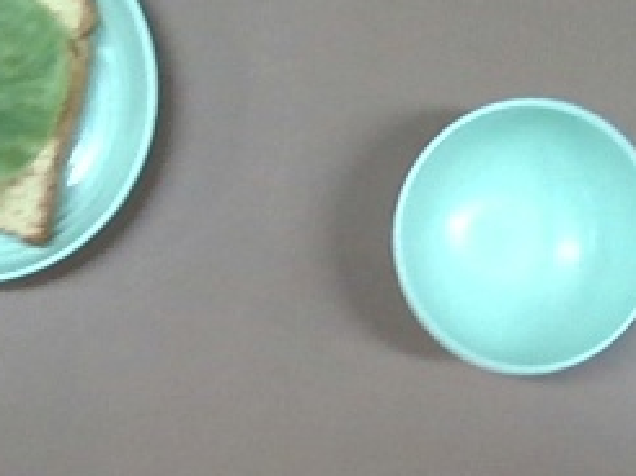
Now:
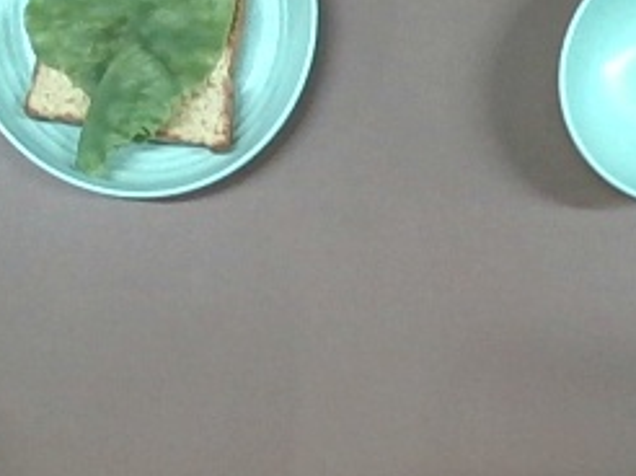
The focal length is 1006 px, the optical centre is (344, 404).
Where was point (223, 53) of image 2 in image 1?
[49, 142]
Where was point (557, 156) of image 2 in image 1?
[395, 300]
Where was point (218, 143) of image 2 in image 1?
[32, 236]
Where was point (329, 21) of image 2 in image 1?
[169, 126]
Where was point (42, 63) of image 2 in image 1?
out of view
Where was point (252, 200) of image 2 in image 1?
[64, 300]
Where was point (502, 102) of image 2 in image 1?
[344, 235]
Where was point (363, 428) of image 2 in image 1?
out of view
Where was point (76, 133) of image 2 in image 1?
out of view
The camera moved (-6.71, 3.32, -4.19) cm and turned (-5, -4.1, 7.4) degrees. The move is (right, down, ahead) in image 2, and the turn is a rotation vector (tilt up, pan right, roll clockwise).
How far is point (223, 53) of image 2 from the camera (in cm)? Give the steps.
Same point in image 1: (49, 142)
Lens distortion: small
With the camera's turn undone = (49, 142) rotated by (5, 4.1, -7.4) degrees = (82, 89)
Disparity in x = 82 − 223 = -141 px
Pixels from centre = 82 − 344 = -262 px
Depth = (focal length × move right − pixels from centre × move ahead) ÷ disparity = (1006 × (-6.71) − (-262) × (-4.19)) ÷ (-141) = (-6750.26 − 1097.78) ÷ (-141) = -7848.04 ÷ (-141) = 55.7 cm
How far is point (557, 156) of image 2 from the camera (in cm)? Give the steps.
Same point in image 1: (395, 300)
Lens distortion: small
With the camera's turn undone = (395, 300) rotated by (5, 4.1, -7.4) degrees = (449, 199)
Disparity in x = 449 − 557 = -108 px
Pixels from centre = 449 − 344 = 105 px
Depth = (focal length × move right − pixels from centre × move ahead) ÷ disparity = (1006 × (-6.71) − 105 × (-4.19)) ÷ (-108) = (-6750.26 − (-439.95)) ÷ (-108) = -6310.31 ÷ (-108) = 58.4 cm
